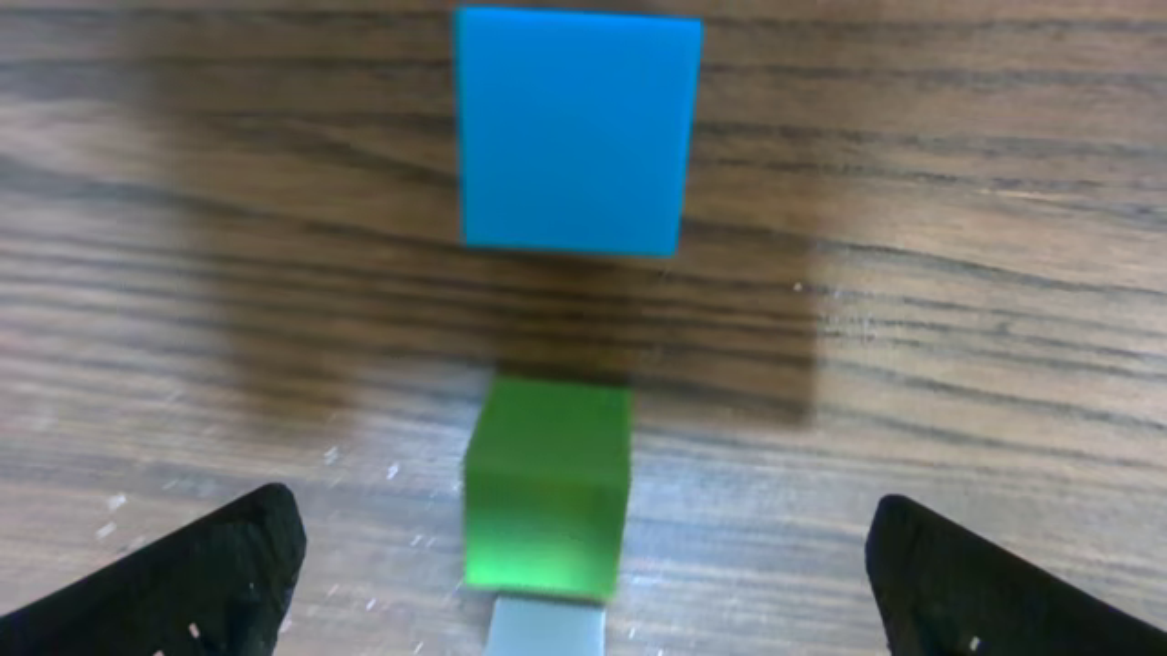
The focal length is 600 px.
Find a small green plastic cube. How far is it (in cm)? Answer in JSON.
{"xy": [549, 481], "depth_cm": 9.1}
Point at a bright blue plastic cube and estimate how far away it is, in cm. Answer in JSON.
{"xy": [578, 132], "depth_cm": 6.9}
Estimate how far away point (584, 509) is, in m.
0.093
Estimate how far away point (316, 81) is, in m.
0.093
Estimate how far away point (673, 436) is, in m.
0.119
